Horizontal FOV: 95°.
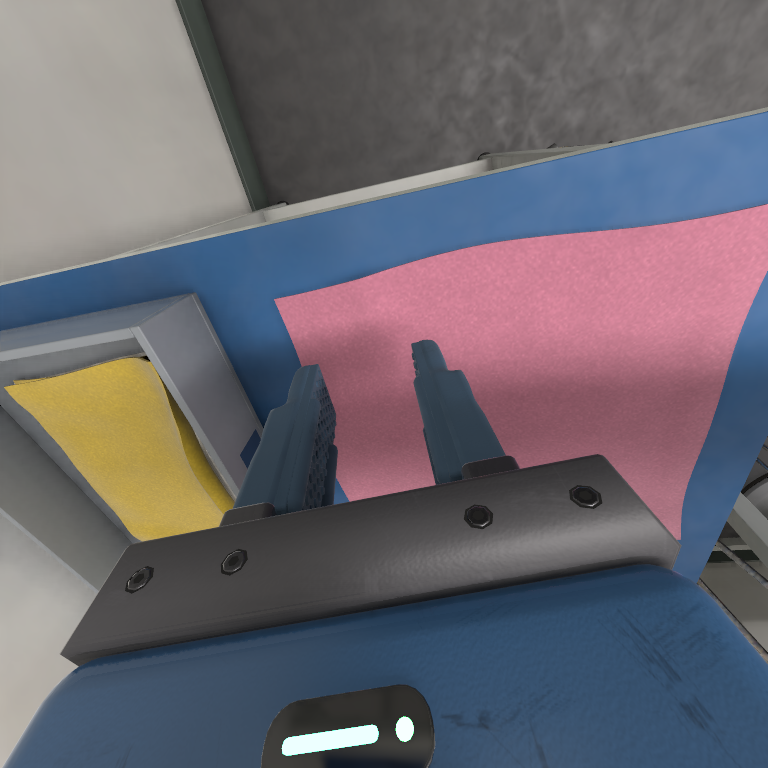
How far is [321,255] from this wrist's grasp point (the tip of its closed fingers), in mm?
78

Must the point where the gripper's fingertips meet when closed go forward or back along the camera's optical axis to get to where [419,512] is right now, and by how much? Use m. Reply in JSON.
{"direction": "back", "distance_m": 0.092}

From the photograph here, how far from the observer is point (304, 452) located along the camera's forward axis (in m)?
0.100

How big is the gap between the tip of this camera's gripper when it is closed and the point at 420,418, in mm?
91

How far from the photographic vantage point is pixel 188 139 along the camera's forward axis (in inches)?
24.72

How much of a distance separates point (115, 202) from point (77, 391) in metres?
0.367

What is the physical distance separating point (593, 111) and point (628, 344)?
859 millimetres

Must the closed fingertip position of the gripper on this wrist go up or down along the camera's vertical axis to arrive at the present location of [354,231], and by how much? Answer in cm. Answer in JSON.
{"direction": "up", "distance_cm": 7.6}

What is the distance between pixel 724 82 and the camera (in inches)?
28.21

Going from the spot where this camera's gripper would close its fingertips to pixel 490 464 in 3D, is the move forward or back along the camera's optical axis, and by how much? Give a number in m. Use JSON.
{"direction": "back", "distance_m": 0.075}

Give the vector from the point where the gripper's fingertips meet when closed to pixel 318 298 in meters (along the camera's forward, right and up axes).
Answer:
(0.042, -0.031, 0.046)

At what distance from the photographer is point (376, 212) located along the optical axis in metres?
0.171

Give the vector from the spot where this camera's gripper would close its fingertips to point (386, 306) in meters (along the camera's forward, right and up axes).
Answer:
(0.041, 0.007, 0.042)

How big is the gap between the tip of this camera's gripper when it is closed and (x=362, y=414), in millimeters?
87

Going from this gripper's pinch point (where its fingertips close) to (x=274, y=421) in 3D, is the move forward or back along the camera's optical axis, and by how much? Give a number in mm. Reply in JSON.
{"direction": "back", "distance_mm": 39}

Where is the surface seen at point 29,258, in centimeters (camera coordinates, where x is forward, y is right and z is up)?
(35.3, -35.9, 12.7)

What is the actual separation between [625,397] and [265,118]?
959 millimetres

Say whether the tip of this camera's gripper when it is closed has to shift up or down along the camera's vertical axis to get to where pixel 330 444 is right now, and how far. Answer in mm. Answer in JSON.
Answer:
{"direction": "down", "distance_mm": 25}

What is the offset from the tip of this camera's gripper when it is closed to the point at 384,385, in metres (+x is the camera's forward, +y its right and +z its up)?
(0.070, 0.006, -0.002)

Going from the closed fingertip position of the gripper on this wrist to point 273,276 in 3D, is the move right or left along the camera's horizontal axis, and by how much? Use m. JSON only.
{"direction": "left", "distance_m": 0.055}
